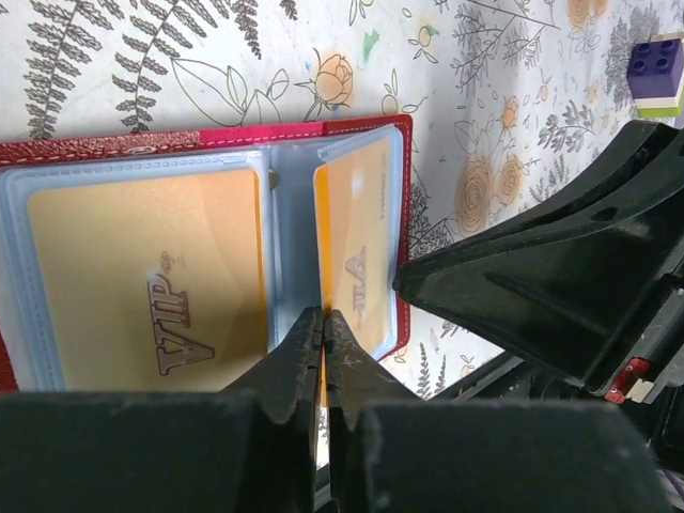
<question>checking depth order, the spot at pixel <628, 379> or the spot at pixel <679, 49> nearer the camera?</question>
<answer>The spot at pixel <628, 379>.</answer>
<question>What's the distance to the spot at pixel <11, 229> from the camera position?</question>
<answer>9.5cm.</answer>
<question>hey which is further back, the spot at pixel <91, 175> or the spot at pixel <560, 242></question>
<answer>The spot at pixel <560, 242>.</answer>
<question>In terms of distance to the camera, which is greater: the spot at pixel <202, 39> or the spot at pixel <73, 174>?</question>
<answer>The spot at pixel <202, 39>.</answer>
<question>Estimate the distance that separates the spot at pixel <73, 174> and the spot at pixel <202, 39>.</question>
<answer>5.2cm.</answer>
